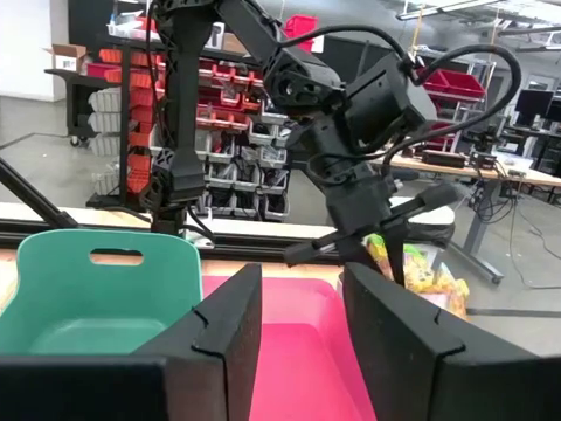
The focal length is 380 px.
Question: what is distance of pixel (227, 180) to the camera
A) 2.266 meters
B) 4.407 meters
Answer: A) 2.266 meters

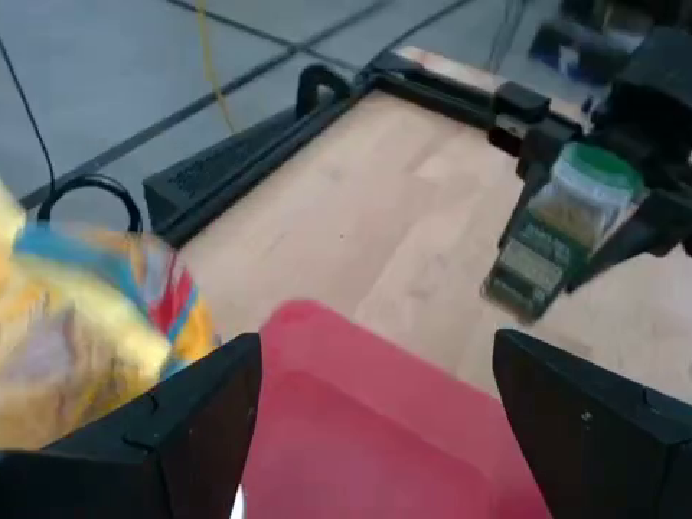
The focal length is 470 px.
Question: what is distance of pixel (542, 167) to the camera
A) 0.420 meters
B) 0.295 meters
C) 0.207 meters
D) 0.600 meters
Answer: B) 0.295 meters

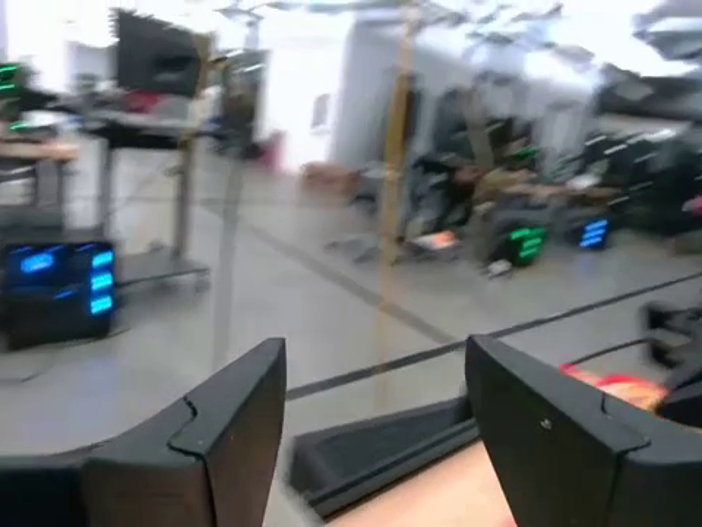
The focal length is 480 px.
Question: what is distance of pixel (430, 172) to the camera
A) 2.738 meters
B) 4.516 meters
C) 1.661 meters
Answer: B) 4.516 meters

